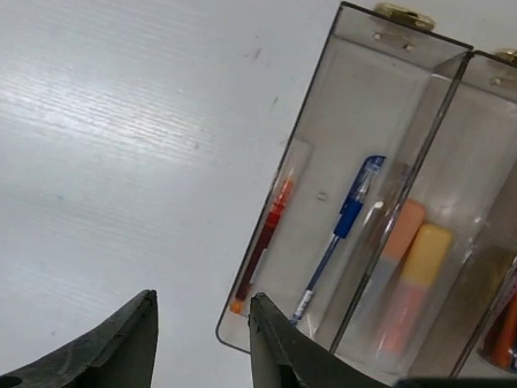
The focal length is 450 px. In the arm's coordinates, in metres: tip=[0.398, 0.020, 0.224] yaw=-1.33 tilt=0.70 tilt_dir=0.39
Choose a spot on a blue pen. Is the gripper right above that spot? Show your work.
Blue pen: at (369, 170)
Going straight down, the gripper lands at: (246, 221)
Error right in the image ~ 0.089 m
Error up in the image ~ 0.039 m
Image right, in the arm's axes = (cos(yaw), sin(yaw)) = (cos(-1.33), sin(-1.33)) = (0.238, -0.971)
Image up, in the arm's axes = (-sin(yaw), cos(yaw)) = (0.971, 0.238)
Move = error right * image right + error up * image up = 0.089 * (0.238, -0.971) + 0.039 * (0.971, 0.238) = (0.059, -0.077) m
Goal = tip + move = (0.398, 0.020) + (0.059, -0.077) = (0.457, -0.057) m
Distance to move = sqrt(0.059**2 + (-0.077)**2) = 0.097 m
Lined up (within 0.02 m)? 0.097 >= 0.02, so no
